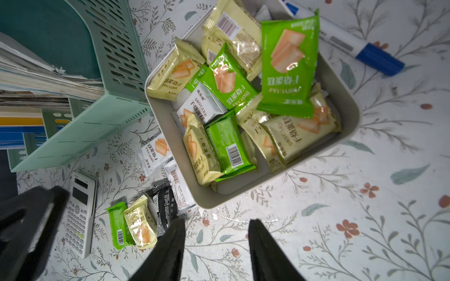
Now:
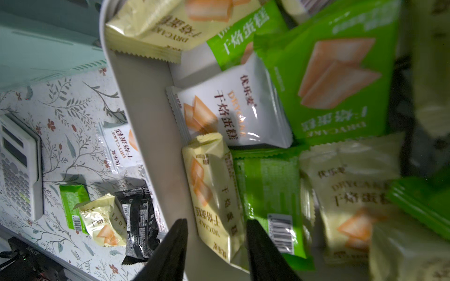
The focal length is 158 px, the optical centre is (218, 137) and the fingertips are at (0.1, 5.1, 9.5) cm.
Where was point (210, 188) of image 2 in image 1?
[194, 140]
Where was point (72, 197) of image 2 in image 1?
[117, 214]
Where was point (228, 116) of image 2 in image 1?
[197, 110]
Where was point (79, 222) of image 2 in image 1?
[122, 234]
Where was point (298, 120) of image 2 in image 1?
[224, 100]
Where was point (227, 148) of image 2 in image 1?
[199, 122]
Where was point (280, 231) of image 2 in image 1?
[233, 153]
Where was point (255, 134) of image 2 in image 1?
[210, 113]
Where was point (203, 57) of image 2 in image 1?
[185, 94]
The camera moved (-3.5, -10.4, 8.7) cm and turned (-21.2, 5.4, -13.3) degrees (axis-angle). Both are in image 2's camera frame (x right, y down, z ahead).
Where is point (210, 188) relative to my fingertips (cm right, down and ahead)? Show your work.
Match in image 1: (194, 140)
Lens distortion: small
Corrected for the turn = (194, 140) rotated by (21.2, -5.4, 13.3) degrees = (183, 71)
Parallax in y = 71 - 188 = -117 px
Pixels from centre = 71 - 137 = -66 px
Depth = (focal length * move down - pixels from centre * move ahead) / parallax = (158 * (-10.4) - (-66) * 8.7) / (-117) = (-1643.2 - (-574.2)) / (-117) = -1069 / (-117) = 9.1 cm
Right of the camera ~ -0.4 cm
Down from the camera ~ 2.7 cm
Offset = (right, down, depth) - fingertips = (-0.4, 2.7, 9.1) - (0.1, 5.1, 9.5) = (-0.5, -2.4, -0.4) cm
Would the fingertips close on that exact spot? no
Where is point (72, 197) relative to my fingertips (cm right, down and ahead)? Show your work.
Match in image 1: (117, 214)
Lens distortion: small
Corrected for the turn = (117, 214) rotated by (21.2, -5.4, 13.3) degrees = (95, 128)
Parallax in y = 128 - 197 = -69 px
Pixels from centre = 128 - 137 = -9 px
Depth = (focal length * move down - pixels from centre * move ahead) / parallax = (158 * (-10.4) - (-9) * 8.7) / (-69) = (-1643.2 - (-78.3)) / (-69) = -1564.9 / (-69) = 22.7 cm
Right of the camera ~ -21.0 cm
Down from the camera ~ 8.1 cm
Offset = (right, down, depth) - fingertips = (-21.0, 8.1, 22.7) - (0.1, 5.1, 9.5) = (-21.1, 3.0, 13.2) cm
Would the fingertips close on that exact spot? no
